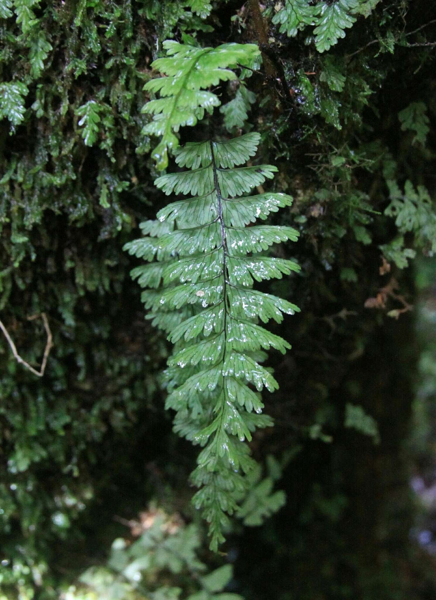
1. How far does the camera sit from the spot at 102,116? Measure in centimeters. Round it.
about 26 centimeters
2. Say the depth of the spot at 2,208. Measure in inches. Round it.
about 11 inches
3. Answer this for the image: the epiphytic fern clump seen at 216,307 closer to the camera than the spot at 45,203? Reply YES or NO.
YES
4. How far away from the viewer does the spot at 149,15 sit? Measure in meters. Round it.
about 0.25 meters
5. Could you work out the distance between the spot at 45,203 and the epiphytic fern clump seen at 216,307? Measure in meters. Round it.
about 0.10 meters
